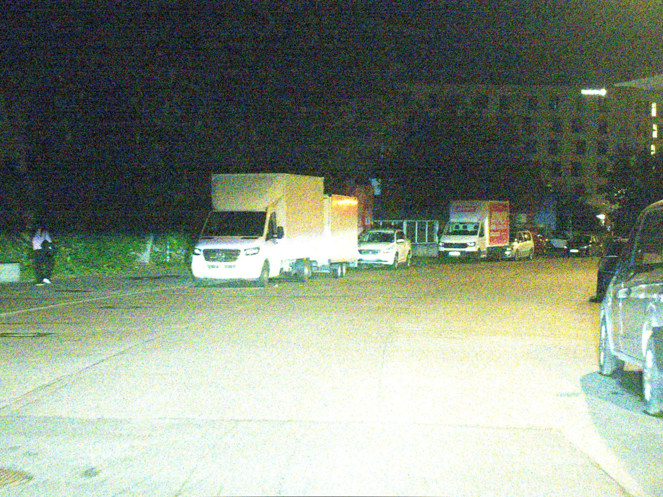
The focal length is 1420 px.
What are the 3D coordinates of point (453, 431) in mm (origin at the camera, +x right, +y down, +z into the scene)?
(989, 1466, 11465)

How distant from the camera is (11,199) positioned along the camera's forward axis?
127ft

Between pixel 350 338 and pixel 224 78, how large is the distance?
26495 millimetres

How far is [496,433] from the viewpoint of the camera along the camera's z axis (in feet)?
37.8

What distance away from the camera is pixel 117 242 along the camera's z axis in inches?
1717

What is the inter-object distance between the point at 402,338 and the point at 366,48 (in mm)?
36334

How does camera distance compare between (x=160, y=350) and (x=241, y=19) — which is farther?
(x=241, y=19)

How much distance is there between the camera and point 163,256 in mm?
47106

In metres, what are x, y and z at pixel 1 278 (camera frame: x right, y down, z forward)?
(-8.71, 0.79, 37.45)

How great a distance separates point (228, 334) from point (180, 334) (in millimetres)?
755

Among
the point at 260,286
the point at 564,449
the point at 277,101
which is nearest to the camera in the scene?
the point at 564,449

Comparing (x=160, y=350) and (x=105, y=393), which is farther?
(x=160, y=350)

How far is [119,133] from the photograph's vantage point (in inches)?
1818

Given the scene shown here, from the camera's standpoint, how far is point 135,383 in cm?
1477

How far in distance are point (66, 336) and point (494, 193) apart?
5994 centimetres

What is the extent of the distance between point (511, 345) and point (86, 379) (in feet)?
25.9

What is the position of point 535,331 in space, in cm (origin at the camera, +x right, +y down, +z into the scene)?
(356, 143, 2474)

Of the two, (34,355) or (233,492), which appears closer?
(233,492)

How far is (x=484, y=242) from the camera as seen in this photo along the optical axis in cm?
7151

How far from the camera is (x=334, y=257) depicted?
148 ft

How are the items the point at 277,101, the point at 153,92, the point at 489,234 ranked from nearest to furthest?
1. the point at 153,92
2. the point at 277,101
3. the point at 489,234

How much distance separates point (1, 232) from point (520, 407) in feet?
91.7

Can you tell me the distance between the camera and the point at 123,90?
4149 cm
